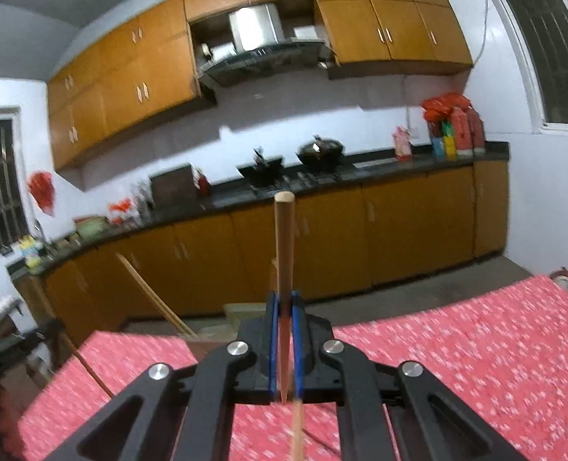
I need to know: is the surface at <245, 158> over 1 m from the camera? True or false? True
I need to know: is the surface at <141, 317> over 3 m from the camera? True or false? False
I need to know: is the surface at <330, 33> over 0.6 m from the camera? True or false? True
I need to know: is the surface at <113, 254> over 3.2 m from the camera? True or false? False
